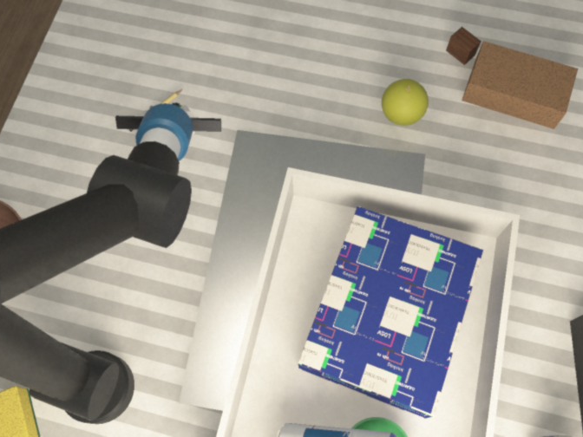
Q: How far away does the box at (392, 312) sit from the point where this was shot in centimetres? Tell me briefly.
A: That's 75.2 centimetres.
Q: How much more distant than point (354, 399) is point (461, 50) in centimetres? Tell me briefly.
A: Point (461, 50) sits 15.5 centimetres further back.
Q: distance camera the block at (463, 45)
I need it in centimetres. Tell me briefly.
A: 91.8 centimetres from the camera.
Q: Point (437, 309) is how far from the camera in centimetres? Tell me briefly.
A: Somewhere near 75.1 centimetres.
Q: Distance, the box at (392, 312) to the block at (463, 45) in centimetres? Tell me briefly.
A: Around 42.7 centimetres, point to point.
